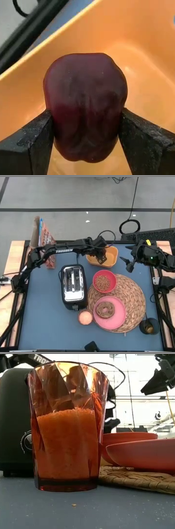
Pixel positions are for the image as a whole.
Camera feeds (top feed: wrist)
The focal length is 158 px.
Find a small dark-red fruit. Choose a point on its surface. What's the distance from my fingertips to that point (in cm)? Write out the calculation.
Where the fingertips would meet: pixel (88, 116), depth: about 11.0 cm
Small dark-red fruit: pixel (84, 104), depth: about 8.4 cm
Ahead = object depth - fingertip depth = 8.4 - 11.0 = -2.6 cm
Right of the fingertips: about -0.4 cm
Down from the fingertips: about -1.1 cm
Straight-line distance = sqrt(ahead^2 + right^2 + down^2) = sqrt((-2.6)^2 + (-0.4)^2 + (-1.1)^2) = 2.9 cm
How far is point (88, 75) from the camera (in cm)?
8.6
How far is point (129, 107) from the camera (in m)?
0.170
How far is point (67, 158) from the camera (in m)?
0.100
